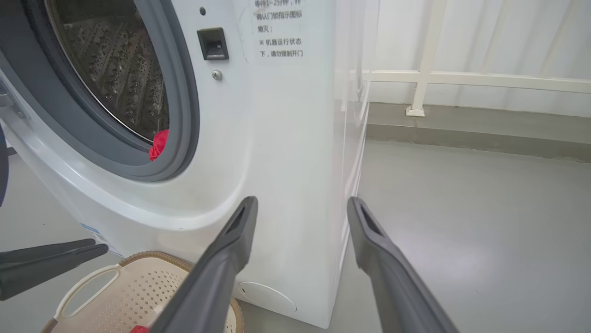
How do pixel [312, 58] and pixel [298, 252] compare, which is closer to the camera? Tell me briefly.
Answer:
Pixel [312, 58], by the look of it.
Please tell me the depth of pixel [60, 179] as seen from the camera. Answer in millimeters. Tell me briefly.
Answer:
Roughly 381 mm from the viewpoint.
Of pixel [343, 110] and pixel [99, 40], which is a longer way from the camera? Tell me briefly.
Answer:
Pixel [99, 40] is the more distant one.
